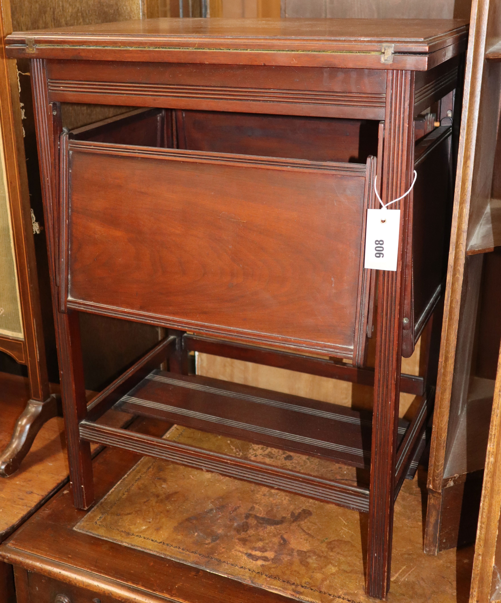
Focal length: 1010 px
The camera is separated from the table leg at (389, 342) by 48 in.
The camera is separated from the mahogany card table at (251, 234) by 48 in.
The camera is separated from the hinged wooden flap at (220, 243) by 49 in.
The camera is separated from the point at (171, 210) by 50 in.
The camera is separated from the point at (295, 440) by 56 in.
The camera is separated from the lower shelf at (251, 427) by 58 in.
